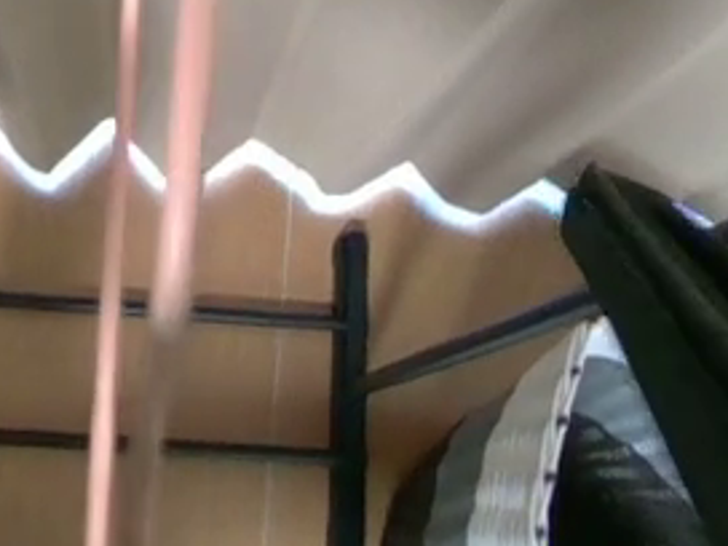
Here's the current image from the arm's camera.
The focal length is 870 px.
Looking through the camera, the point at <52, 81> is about 0.904 m away.
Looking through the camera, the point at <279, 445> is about 1.030 m away.
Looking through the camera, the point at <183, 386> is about 1.011 m away.
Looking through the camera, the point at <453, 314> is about 1.130 m away.
